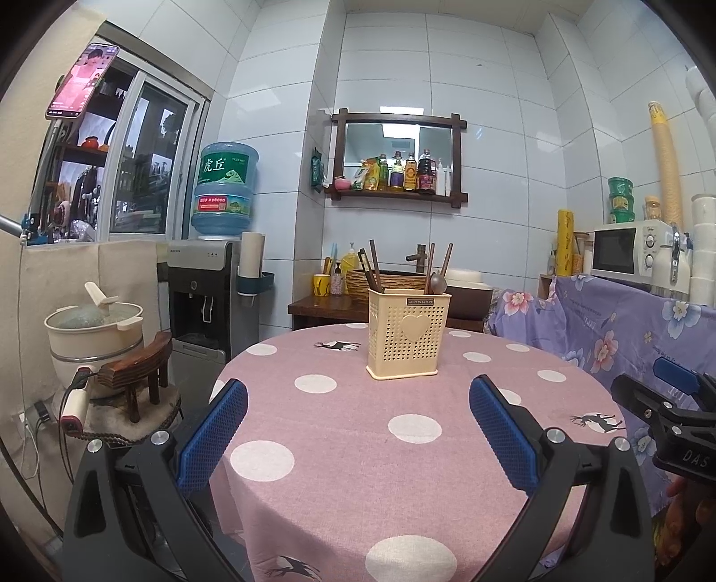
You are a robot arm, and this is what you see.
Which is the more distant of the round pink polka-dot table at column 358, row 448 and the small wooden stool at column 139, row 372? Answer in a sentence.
Measured from the camera, the farther of the round pink polka-dot table at column 358, row 448 and the small wooden stool at column 139, row 372 is the small wooden stool.

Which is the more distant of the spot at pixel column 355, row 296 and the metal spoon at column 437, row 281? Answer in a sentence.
Measured from the camera, the farther of the spot at pixel column 355, row 296 and the metal spoon at column 437, row 281 is the spot at pixel column 355, row 296.

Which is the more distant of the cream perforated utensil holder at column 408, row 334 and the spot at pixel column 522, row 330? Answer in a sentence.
Measured from the camera, the farther of the cream perforated utensil holder at column 408, row 334 and the spot at pixel column 522, row 330 is the spot at pixel column 522, row 330.

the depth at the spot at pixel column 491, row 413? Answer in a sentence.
The distance from the camera to the spot at pixel column 491, row 413 is 8.7 centimeters.

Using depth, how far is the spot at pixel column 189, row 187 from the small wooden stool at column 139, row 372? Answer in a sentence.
The real-world distance between the spot at pixel column 189, row 187 and the small wooden stool at column 139, row 372 is approximately 98.2 centimeters.

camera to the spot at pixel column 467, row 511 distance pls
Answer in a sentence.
Measured from the camera, the spot at pixel column 467, row 511 is 18.1 centimeters away.

